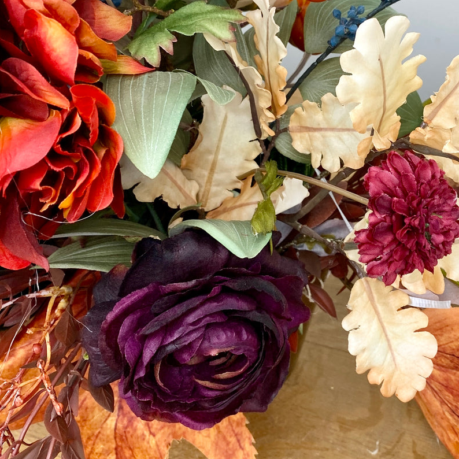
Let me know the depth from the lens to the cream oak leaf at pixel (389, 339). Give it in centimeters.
37.9

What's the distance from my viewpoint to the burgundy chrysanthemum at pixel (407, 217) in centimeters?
33.2

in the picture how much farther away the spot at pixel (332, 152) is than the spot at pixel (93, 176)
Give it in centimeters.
5.2

